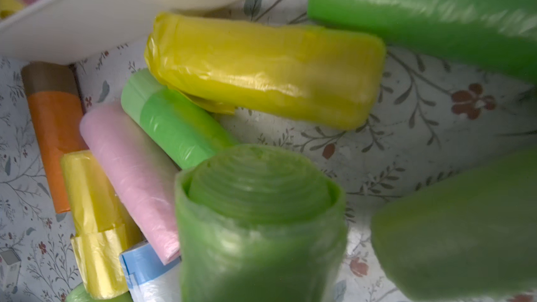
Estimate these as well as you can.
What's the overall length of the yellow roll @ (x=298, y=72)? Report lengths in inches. 5.7 in.
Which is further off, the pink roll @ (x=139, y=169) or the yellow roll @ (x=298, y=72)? The pink roll.
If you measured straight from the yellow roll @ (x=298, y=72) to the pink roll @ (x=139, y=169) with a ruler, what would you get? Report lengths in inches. 5.2 in.
